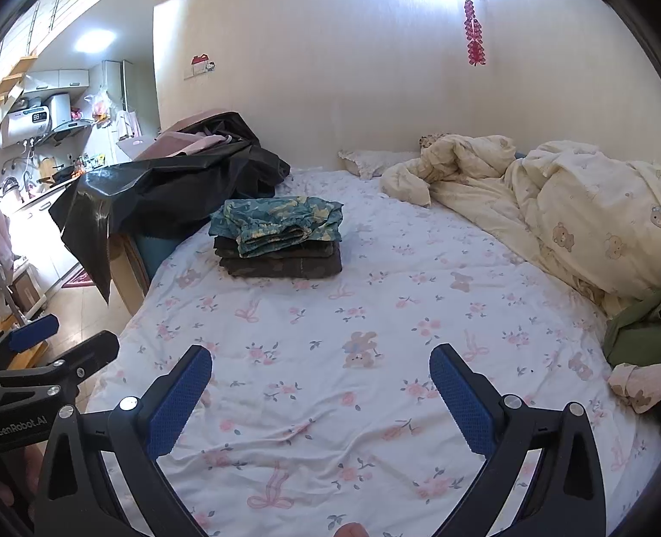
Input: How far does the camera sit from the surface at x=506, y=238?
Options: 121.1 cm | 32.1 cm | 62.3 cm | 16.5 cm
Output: 62.3 cm
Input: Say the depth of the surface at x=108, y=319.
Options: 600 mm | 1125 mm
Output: 1125 mm
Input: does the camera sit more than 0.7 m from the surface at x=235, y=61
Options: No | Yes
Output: Yes
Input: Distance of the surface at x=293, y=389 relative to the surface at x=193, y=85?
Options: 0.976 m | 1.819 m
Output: 1.819 m
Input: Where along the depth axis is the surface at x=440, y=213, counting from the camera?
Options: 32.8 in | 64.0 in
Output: 32.8 in
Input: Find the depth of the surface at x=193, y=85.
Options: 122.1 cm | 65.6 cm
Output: 122.1 cm
